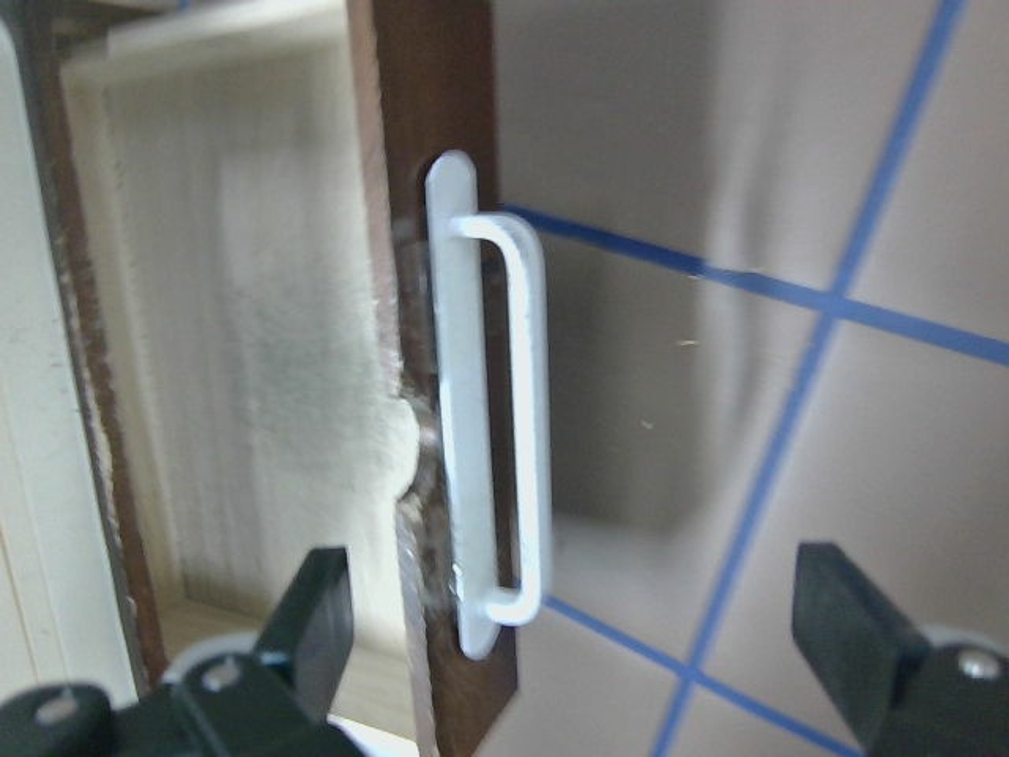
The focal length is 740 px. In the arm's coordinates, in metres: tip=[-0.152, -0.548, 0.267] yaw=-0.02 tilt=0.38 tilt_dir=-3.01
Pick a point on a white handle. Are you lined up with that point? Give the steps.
White handle: pixel (489, 606)
Spot straight below the gripper: (726, 332)
Error right in the picture ≈ -0.071 m
Error up in the picture ≈ -0.090 m
Picture right, in the arm's axes = (cos(yaw), sin(yaw)) = (cos(-0.02), sin(-0.02)) = (1.000, -0.020)
Picture up, in the arm's axes = (-sin(yaw), cos(yaw)) = (0.020, 1.000)
Move = error right * picture right + error up * picture up = -0.071 * (1.000, -0.020) + (-0.090) * (0.020, 1.000) = (-0.073, -0.089) m
Goal = tip + move = (-0.152, -0.548) + (-0.073, -0.089) = (-0.225, -0.637) m
Distance to move = sqrt((-0.073)^2 + (-0.089)^2) = 0.115 m
Lined up (within 0.02 m)? 0.115 >= 0.02, so no
